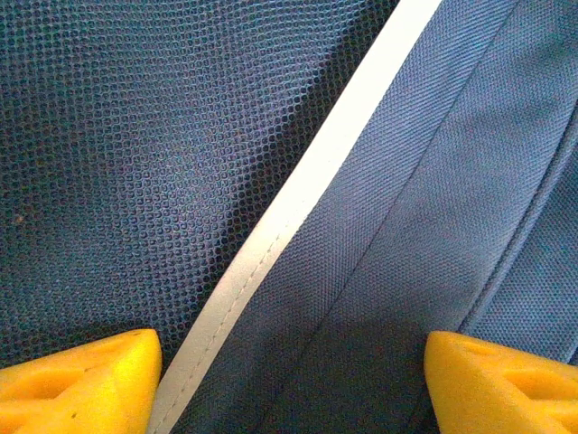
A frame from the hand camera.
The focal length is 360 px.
From this vantage point, how far off is point (186, 219), in centimetres? Digits only. Answer: 9.2
From this vantage point, how far off is point (110, 365), in centimetres? Digits only. Answer: 7.1
From this vantage point, how far off is point (334, 252), in centimetres? Digits only. Answer: 9.8
From this vantage point, how far off is point (189, 54), in centimetres? Digits only. Answer: 9.3
From this vantage point, how far off is point (378, 143), in centimetres? Digits only. Answer: 9.8
From this vantage point, how far off is point (117, 320), in centimetres? Digits only. Answer: 9.0
Distance of point (31, 386) from camera < 5 centimetres? Reply YES or NO. Answer: NO.
